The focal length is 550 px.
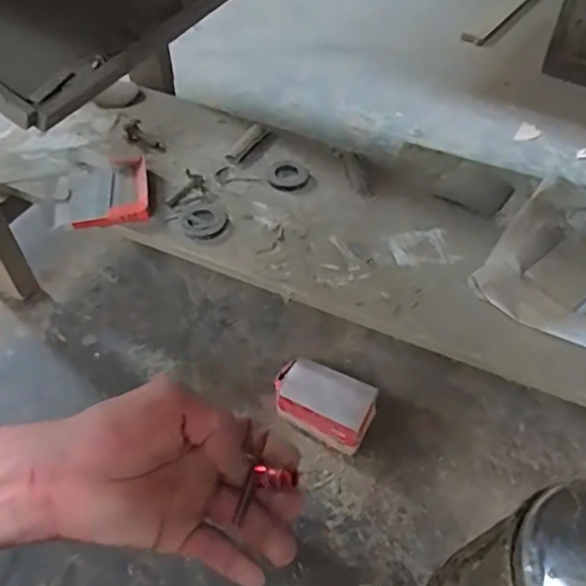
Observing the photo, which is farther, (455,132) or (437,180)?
(455,132)

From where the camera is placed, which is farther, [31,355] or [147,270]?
[147,270]

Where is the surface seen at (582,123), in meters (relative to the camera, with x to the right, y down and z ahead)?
(0.683, -0.401, 1.289)

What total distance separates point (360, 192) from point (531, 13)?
4.376 ft

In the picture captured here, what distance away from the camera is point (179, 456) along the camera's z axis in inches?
12.70

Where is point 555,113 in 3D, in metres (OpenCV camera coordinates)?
(0.635, -0.433, 1.322)

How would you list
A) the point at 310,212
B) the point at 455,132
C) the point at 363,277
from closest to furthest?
the point at 363,277, the point at 310,212, the point at 455,132

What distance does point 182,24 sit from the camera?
2.424ft

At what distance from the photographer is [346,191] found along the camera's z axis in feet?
2.745

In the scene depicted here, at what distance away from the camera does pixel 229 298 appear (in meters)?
0.911

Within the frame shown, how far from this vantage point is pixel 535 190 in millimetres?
838

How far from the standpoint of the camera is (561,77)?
1.407 meters

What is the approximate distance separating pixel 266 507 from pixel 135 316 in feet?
2.037

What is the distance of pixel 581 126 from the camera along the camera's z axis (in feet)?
4.210

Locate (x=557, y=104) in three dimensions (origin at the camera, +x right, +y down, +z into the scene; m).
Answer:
(0.650, -0.464, 1.341)

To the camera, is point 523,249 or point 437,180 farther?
point 437,180

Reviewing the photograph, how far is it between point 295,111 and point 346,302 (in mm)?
775

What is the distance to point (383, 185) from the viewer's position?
0.848 meters

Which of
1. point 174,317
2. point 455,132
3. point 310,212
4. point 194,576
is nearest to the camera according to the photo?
point 194,576

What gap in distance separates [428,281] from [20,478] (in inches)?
21.80

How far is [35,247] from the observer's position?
1.005 m

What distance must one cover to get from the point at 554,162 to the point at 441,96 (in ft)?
1.074

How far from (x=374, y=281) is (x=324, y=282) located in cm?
6.7
